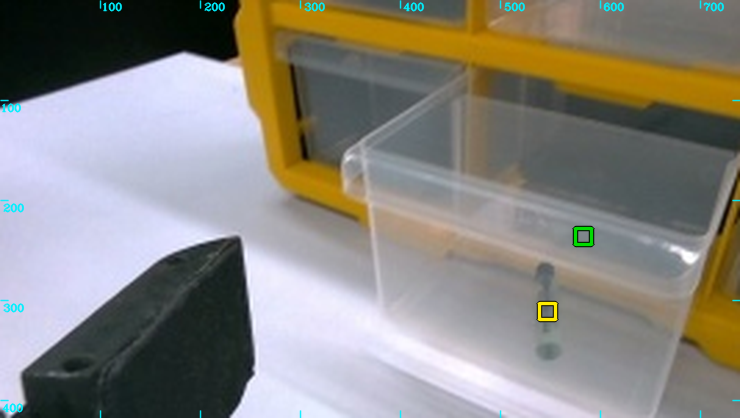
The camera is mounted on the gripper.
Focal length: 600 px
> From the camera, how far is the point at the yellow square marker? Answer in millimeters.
190
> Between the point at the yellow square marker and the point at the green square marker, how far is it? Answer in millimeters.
40
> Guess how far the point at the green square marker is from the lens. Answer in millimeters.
159
